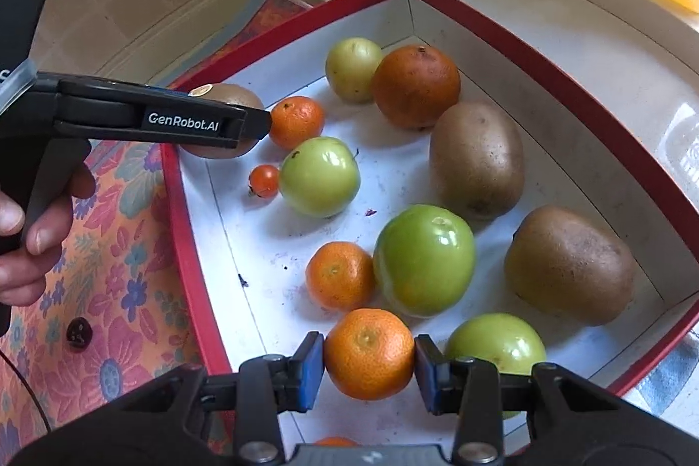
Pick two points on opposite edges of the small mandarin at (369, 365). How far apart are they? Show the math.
Real size ≈ 3.3 cm
Endpoints: (369, 308), (369, 400)
Apparent size = 400 - 308 = 92 px
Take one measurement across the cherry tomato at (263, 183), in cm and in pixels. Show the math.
Real size ≈ 2.3 cm
Endpoints: (263, 164), (263, 198)
Apparent size = 198 - 164 = 34 px
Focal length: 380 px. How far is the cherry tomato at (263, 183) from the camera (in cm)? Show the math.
Depth = focal length * real size / apparent size = 380 * 2.3 / 34 = 25.7 cm
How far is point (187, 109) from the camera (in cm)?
14.3
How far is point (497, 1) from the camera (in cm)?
31.0
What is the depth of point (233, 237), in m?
0.247
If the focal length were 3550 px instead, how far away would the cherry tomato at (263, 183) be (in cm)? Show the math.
Depth = focal length * real size / apparent size = 3550 * 2.3 / 34 = 240.1 cm
